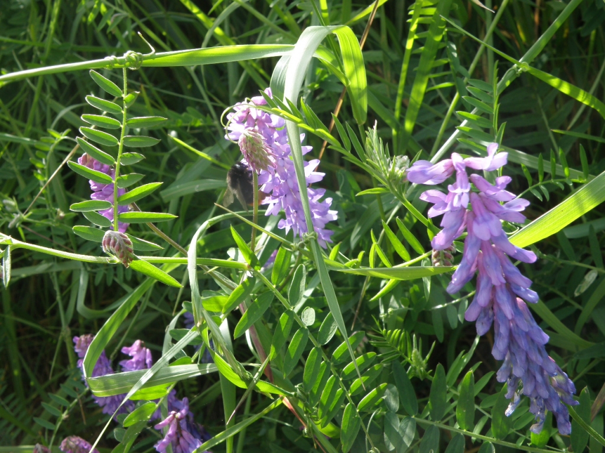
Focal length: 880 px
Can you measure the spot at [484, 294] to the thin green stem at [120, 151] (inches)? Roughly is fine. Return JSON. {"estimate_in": 3}
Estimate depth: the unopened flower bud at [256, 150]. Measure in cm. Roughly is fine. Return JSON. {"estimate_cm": 19}
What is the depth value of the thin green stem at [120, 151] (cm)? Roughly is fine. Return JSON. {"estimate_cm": 20}
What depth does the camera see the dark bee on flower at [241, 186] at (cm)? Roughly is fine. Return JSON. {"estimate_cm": 23}
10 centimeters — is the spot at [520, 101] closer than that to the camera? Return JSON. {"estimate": false}
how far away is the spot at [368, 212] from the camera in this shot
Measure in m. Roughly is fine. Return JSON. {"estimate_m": 0.26}
